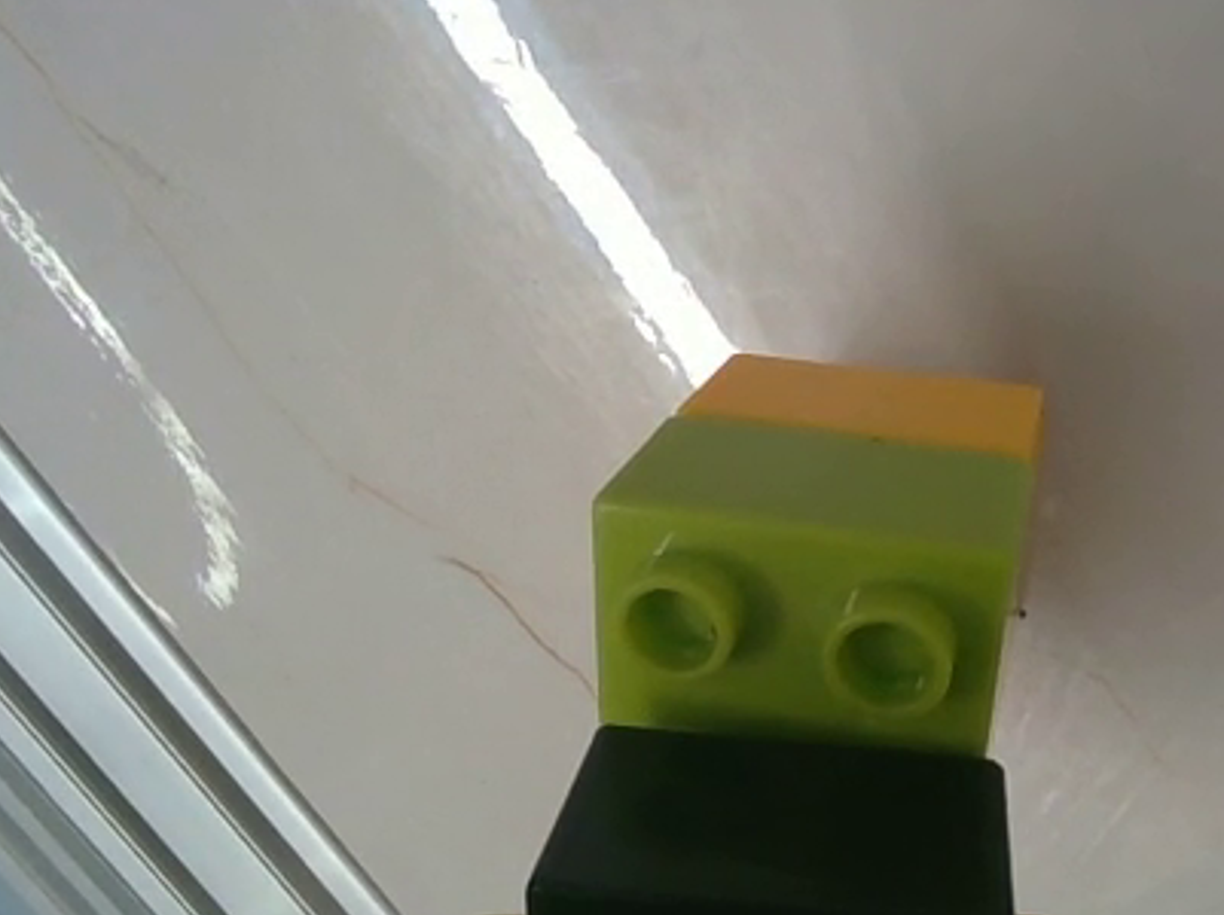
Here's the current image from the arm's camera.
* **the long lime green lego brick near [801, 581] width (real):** 0.032 m
